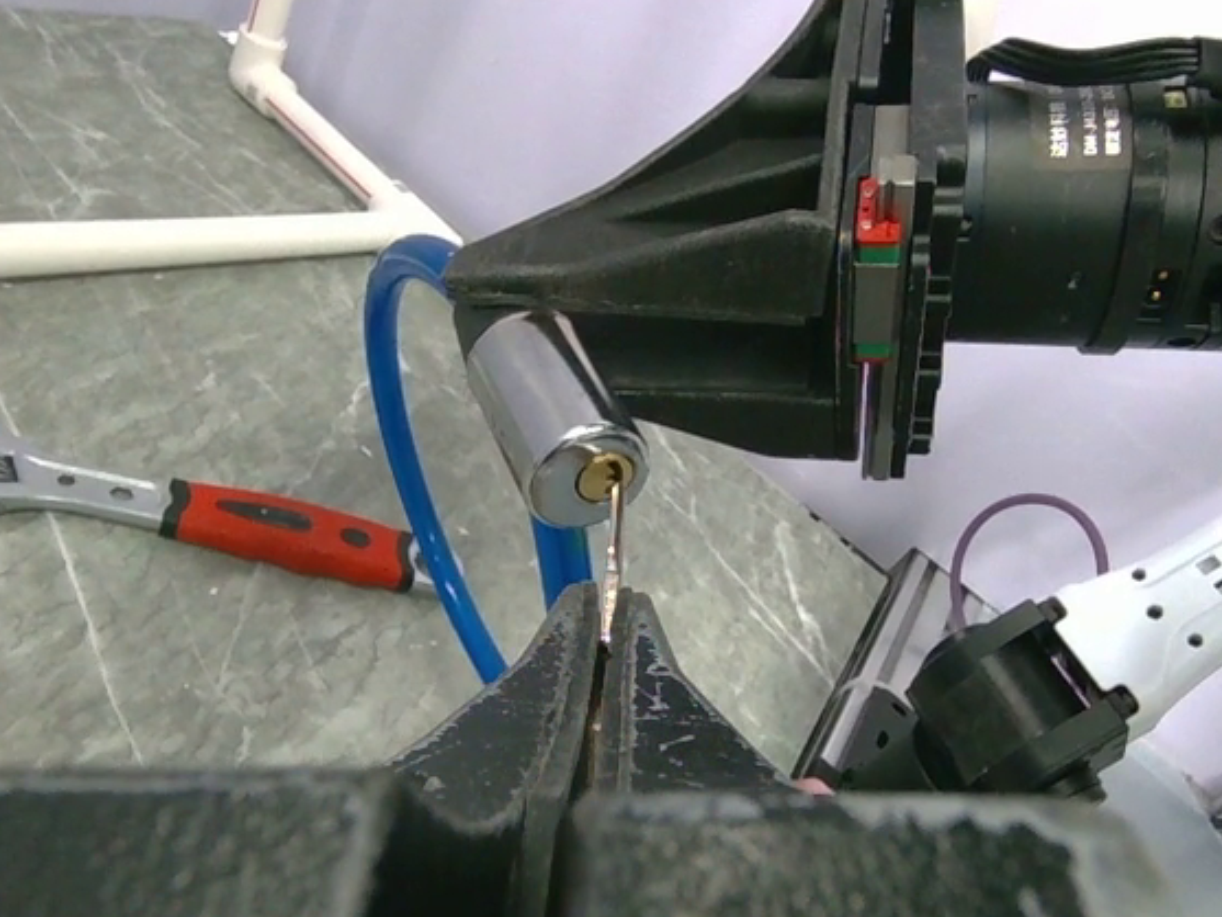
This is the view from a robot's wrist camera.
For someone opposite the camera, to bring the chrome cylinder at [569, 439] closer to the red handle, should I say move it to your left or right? right
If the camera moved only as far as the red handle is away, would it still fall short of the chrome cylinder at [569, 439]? no
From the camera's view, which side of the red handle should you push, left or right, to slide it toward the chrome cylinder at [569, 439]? left
